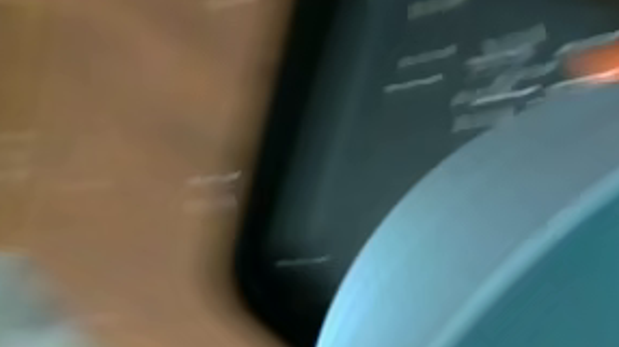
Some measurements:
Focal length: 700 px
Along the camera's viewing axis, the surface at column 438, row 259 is 85 mm out.
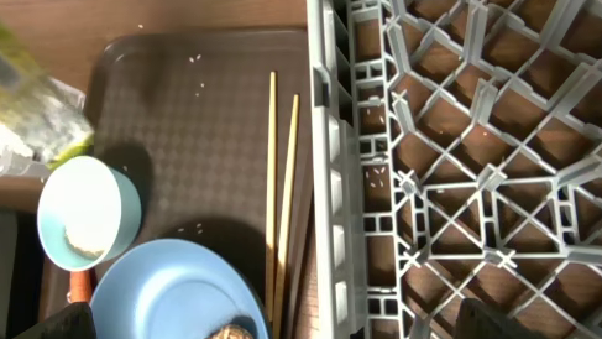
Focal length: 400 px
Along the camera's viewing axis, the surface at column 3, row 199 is 516 mm out.
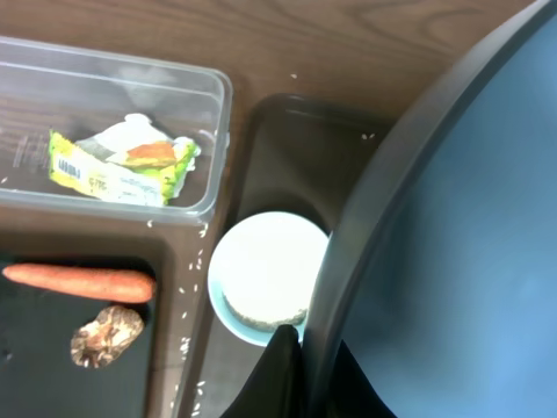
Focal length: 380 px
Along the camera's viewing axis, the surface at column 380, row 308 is 122 mm out.
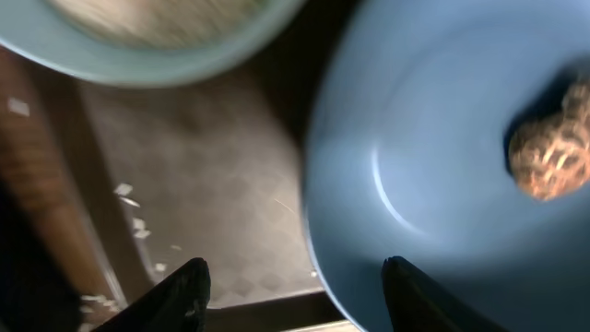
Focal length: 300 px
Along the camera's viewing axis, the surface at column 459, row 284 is 169 mm out.
